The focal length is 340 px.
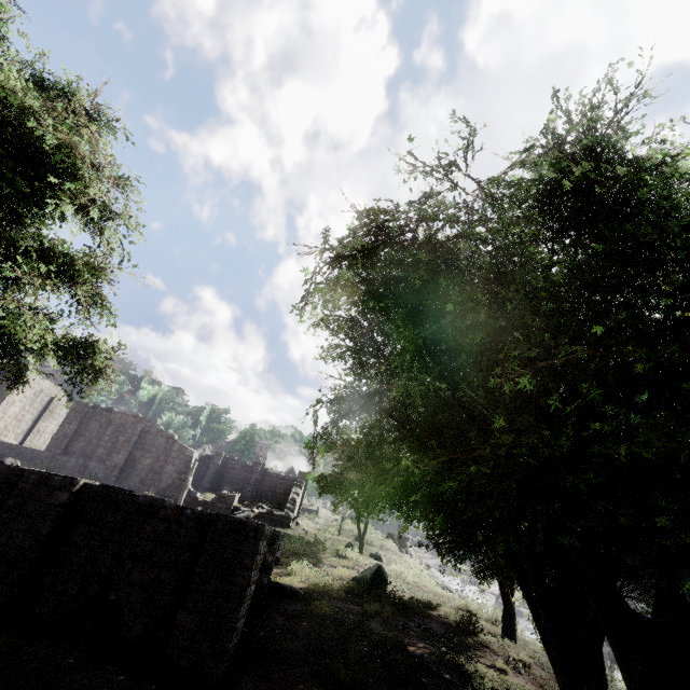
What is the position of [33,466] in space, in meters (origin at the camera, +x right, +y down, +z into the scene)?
(-23.60, 9.20, 26.17)

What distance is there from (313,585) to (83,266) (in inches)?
536

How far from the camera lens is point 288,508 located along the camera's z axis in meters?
28.3

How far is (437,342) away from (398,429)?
1.83 m

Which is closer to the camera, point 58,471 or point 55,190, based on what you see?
point 55,190

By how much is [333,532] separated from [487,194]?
36892 mm

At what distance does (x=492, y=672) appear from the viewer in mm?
9883

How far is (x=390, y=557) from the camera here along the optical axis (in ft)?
89.2

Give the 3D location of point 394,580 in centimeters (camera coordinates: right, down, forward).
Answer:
(257, 1237, 1811)

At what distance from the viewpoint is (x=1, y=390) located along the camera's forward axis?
28328 millimetres

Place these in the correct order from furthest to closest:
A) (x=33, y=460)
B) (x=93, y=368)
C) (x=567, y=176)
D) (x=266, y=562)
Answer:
(x=33, y=460), (x=266, y=562), (x=93, y=368), (x=567, y=176)

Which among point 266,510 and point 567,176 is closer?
point 567,176

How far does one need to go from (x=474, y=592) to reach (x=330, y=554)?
49.9m

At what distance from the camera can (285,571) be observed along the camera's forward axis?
1572 centimetres

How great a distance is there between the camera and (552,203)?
14.4ft

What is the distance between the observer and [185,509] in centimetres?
904

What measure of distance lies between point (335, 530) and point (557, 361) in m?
36.6

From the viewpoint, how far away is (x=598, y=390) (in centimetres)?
234

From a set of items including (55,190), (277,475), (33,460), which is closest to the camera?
(55,190)

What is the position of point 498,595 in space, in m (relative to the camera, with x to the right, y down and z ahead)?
(23.32, 38.05, 52.38)

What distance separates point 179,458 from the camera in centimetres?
2827

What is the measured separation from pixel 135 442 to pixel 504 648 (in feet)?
92.0

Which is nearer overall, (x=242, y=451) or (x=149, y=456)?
(x=149, y=456)
